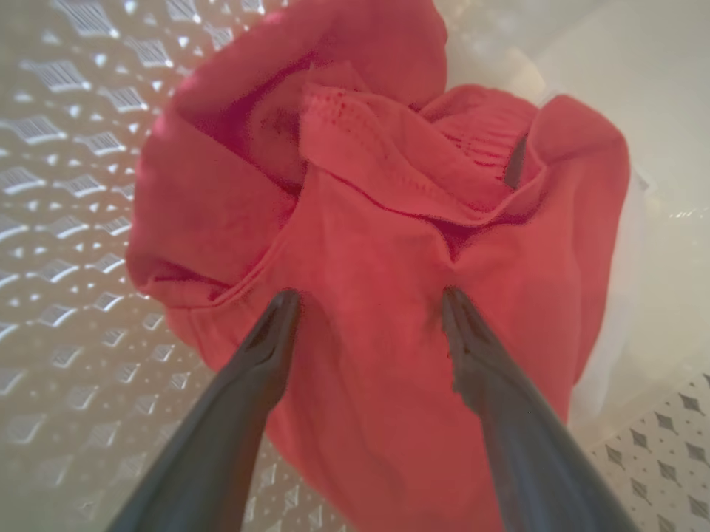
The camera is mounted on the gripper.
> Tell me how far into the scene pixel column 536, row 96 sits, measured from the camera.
Somewhere near 0.139 meters.
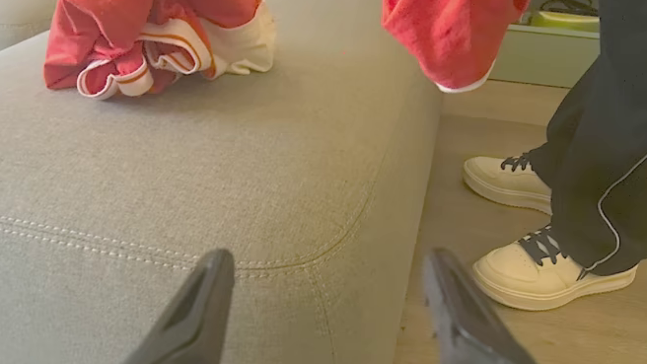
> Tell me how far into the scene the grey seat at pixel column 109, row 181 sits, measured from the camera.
Somewhere near 0.361 meters.
